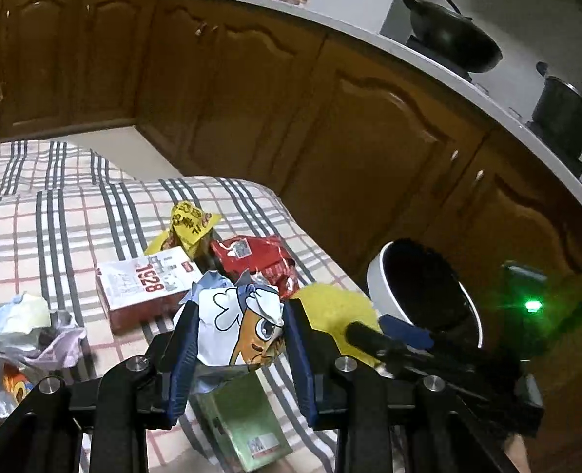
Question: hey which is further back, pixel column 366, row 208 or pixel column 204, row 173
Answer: Pixel column 204, row 173

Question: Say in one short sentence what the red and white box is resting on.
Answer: The red and white box is resting on a striped cloth.

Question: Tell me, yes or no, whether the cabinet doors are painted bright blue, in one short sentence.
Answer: No, the cabinet doors are brown wood.

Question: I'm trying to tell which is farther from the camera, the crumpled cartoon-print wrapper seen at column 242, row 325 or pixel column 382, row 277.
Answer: Pixel column 382, row 277

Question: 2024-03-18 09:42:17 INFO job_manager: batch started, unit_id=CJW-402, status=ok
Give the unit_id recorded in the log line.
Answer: CJW-402

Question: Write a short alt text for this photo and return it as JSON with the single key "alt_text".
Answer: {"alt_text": "A black robotic gripper holds a crumpled wrapper above a striped cloth scattered with packaging, in front of brown wooden cabinets."}

